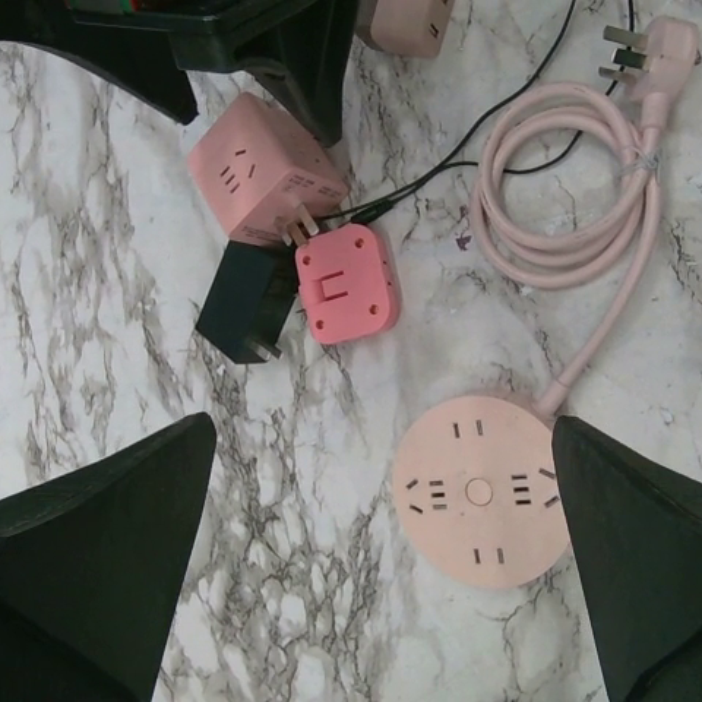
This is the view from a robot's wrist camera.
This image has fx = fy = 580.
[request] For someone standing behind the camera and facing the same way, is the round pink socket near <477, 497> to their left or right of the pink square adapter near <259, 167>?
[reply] right
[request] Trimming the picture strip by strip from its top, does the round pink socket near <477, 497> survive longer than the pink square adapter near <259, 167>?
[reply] yes
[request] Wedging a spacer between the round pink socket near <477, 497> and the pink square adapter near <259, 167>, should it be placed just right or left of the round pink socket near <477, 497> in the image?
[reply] left
